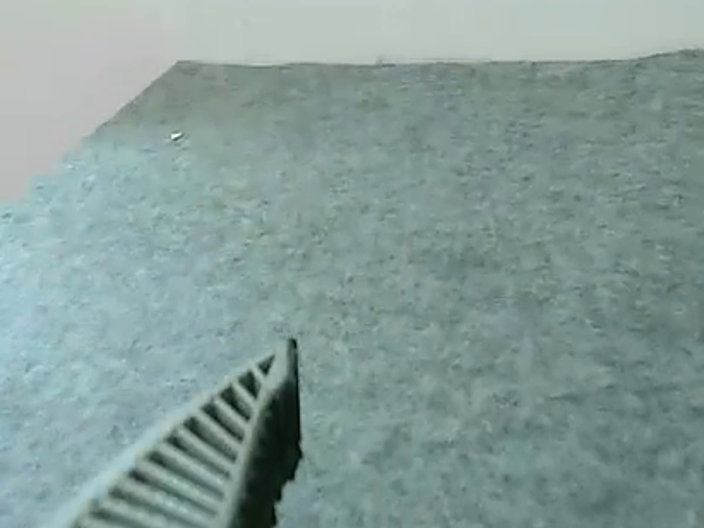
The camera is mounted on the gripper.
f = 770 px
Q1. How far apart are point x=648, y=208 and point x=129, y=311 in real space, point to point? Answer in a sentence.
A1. As the crow flies, point x=648, y=208 to point x=129, y=311 is 23.7 cm.

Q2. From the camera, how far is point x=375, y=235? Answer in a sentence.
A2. From the lens, point x=375, y=235 is about 36.2 cm away.

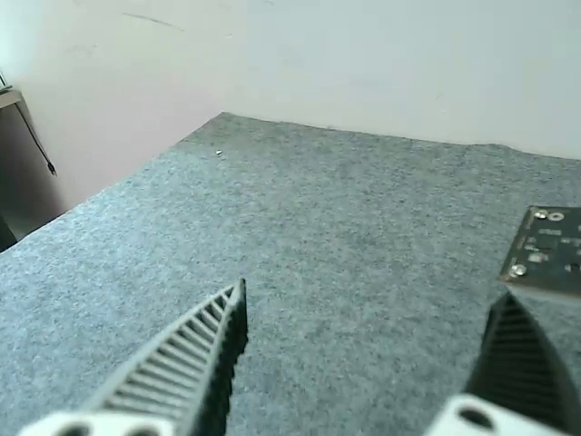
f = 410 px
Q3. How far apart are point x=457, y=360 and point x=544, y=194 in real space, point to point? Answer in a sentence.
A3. As the crow flies, point x=457, y=360 to point x=544, y=194 is 19.9 cm.

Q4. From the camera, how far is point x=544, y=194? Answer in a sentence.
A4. From the lens, point x=544, y=194 is about 35.9 cm away.

